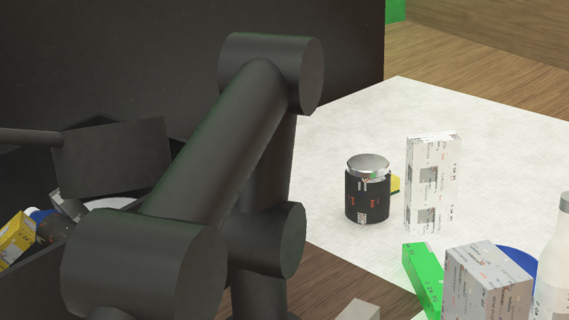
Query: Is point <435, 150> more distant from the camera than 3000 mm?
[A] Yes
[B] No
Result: B
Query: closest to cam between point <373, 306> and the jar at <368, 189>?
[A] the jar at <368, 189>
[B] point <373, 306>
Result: B
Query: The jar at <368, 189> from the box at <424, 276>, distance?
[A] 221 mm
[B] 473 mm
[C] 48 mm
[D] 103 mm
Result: A
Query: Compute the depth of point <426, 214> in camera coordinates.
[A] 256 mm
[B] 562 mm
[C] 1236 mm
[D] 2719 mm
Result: C
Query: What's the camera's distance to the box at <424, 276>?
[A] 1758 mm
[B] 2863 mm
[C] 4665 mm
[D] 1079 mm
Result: D
